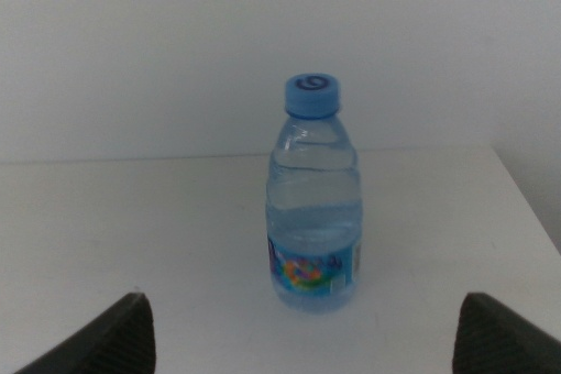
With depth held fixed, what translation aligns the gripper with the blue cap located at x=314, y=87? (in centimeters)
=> right 1.4; up 3.0
